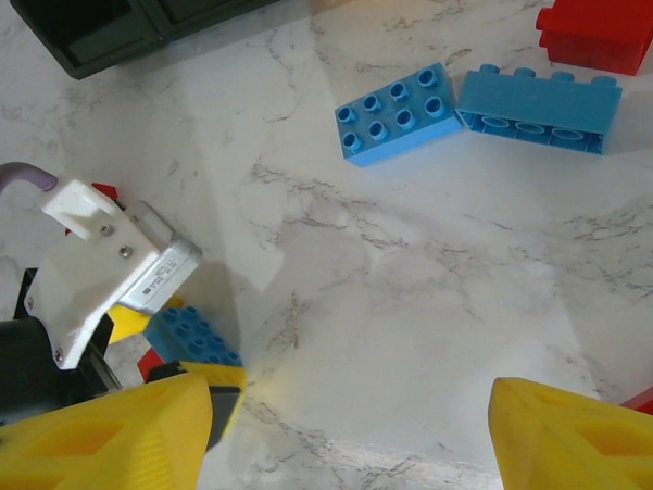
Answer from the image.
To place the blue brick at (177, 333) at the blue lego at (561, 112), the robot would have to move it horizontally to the right in the image.
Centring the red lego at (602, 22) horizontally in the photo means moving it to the left.
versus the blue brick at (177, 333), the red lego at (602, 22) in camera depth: closer
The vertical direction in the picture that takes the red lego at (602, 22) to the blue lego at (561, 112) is down.
